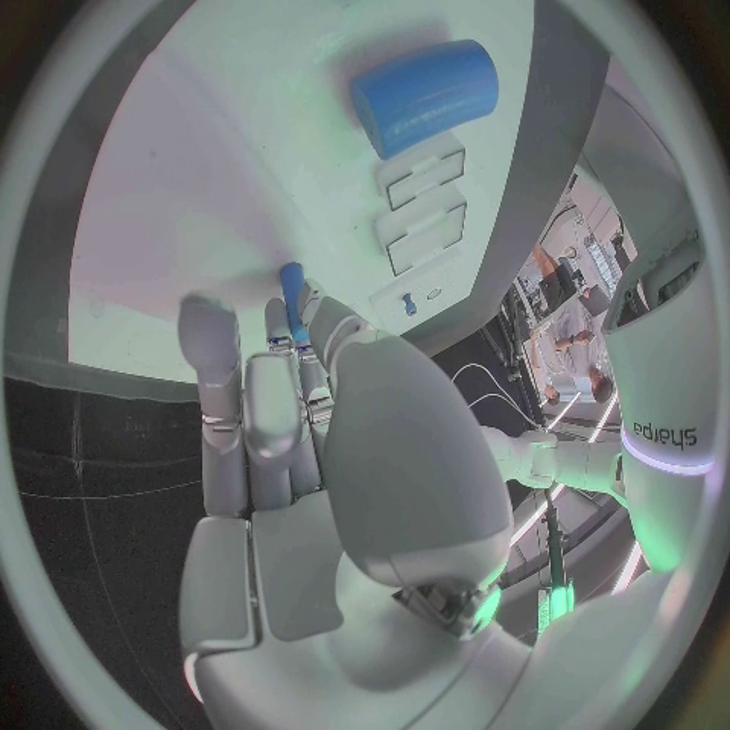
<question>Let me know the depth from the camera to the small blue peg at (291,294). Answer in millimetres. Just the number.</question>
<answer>128</answer>
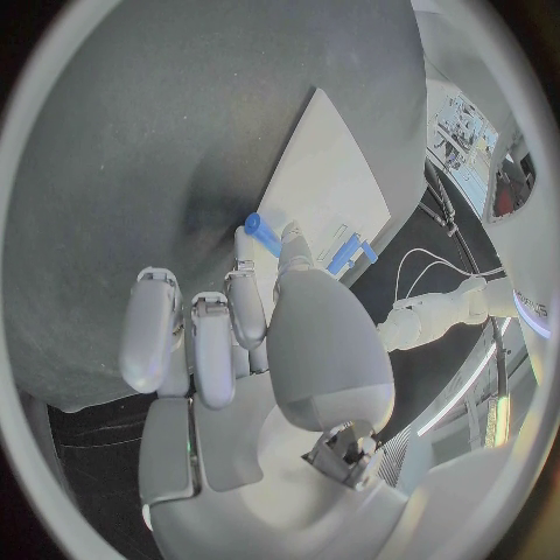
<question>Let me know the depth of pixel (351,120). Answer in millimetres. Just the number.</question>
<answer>103</answer>
